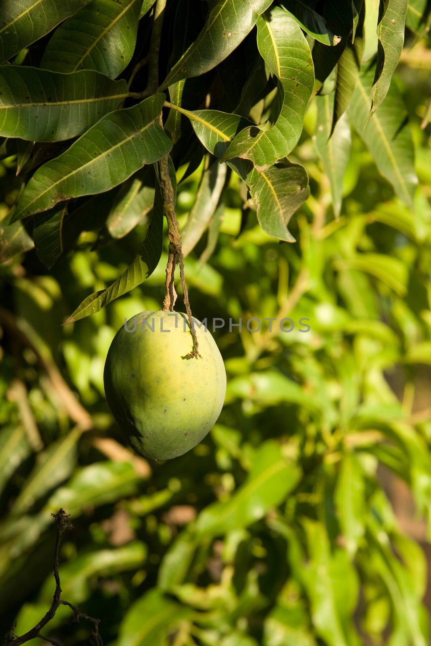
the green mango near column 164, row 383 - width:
9.2 cm
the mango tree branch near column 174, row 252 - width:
1.0 cm
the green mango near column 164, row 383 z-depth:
66.8 cm
